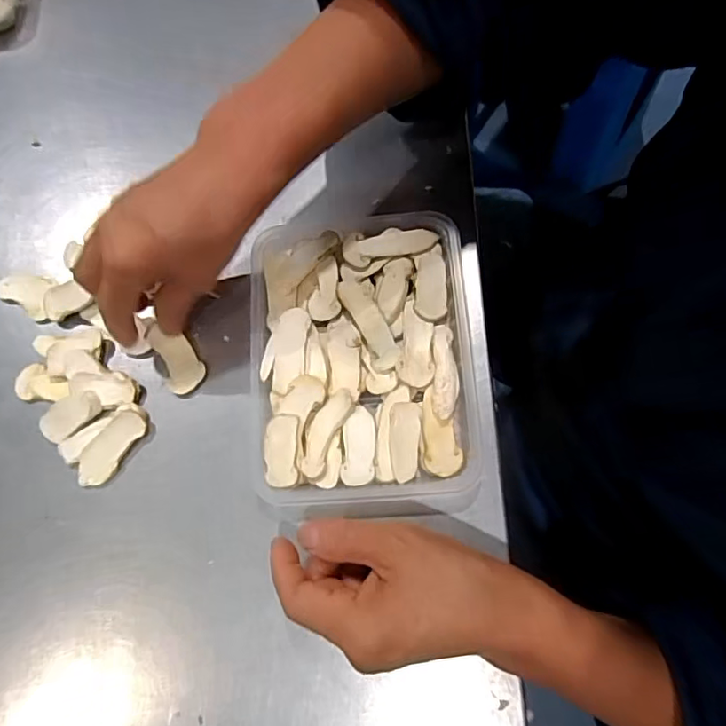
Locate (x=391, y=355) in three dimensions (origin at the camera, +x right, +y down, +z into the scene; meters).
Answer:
(0.018, -0.005, 0.340)

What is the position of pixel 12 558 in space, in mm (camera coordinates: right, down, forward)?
(-220, 123, 345)

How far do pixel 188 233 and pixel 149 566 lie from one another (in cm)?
20.1

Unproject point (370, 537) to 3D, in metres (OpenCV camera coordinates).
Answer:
(0.004, 0.088, 0.277)

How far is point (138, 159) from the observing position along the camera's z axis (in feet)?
1.411

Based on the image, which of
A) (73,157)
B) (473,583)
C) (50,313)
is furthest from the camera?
(73,157)

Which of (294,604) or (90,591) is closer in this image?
(294,604)

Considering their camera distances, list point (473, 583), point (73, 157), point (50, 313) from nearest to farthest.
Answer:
point (473, 583) < point (50, 313) < point (73, 157)

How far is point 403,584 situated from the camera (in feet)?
0.851

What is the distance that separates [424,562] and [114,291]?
0.219 m

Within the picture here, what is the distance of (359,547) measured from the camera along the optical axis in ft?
0.910

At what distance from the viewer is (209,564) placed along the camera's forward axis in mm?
332

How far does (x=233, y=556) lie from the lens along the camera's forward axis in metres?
0.333

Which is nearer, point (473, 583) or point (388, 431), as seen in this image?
point (473, 583)

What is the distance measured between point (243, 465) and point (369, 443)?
0.083 metres

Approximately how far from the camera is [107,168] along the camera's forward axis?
428 millimetres

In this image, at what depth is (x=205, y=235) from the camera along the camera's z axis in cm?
29.0

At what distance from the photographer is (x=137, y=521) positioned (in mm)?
343

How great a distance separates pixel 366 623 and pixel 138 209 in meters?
0.238

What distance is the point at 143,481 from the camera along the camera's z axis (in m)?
0.349

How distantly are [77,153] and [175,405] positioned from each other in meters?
0.230

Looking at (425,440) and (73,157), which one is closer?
(425,440)

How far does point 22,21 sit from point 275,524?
48.1 centimetres
